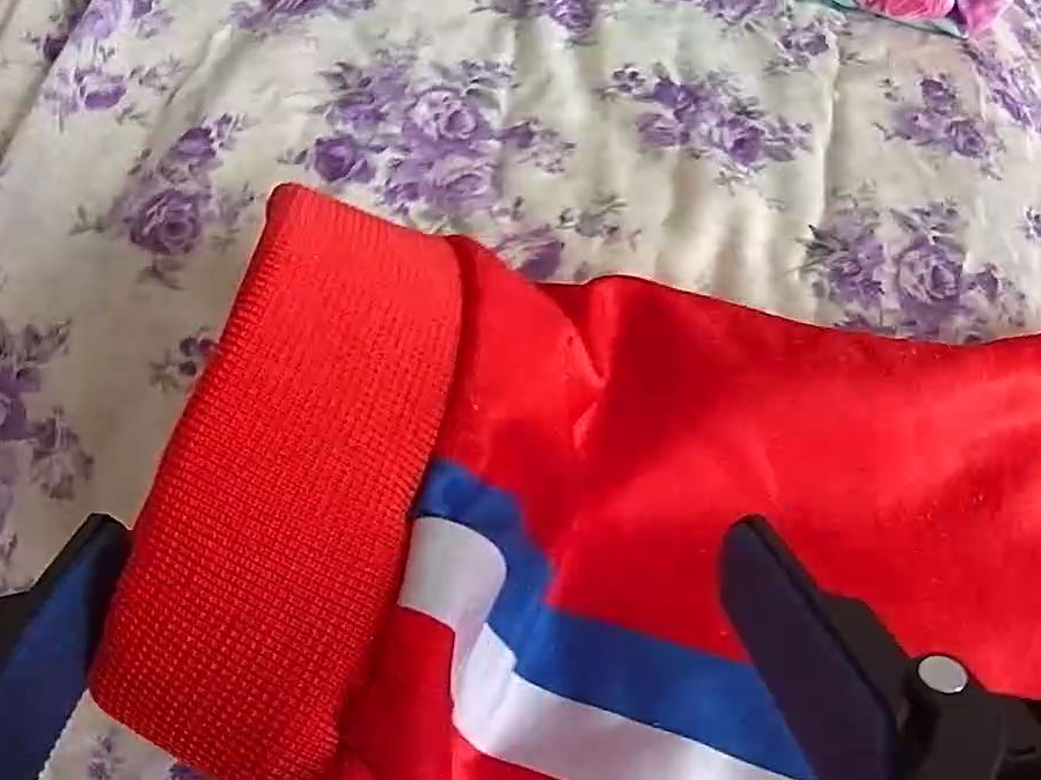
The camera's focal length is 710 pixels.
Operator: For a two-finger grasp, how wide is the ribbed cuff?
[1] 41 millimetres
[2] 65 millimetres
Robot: 1
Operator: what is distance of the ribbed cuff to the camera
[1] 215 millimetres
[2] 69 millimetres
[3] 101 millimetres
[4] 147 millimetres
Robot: 3
